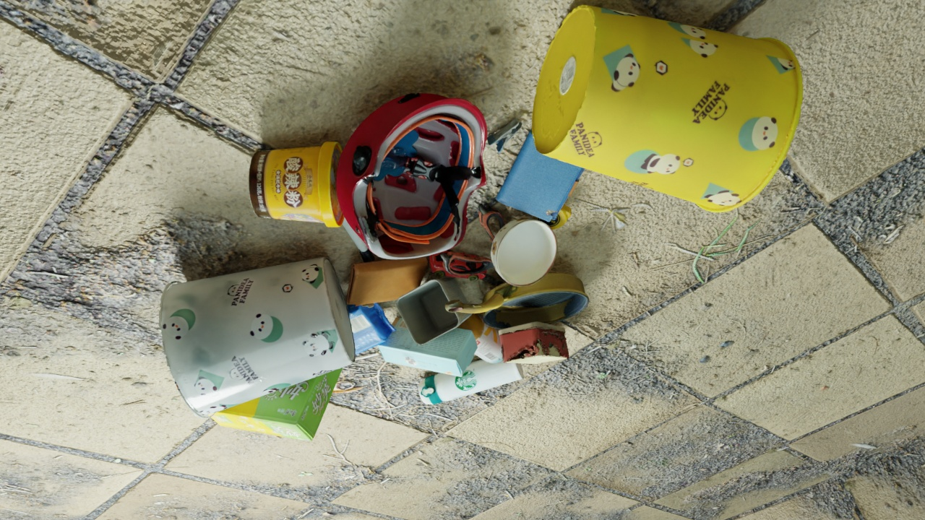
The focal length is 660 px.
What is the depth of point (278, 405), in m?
1.17
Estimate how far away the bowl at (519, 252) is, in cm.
109.0
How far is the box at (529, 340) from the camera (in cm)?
129.7
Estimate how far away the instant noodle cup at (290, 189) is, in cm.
92.5
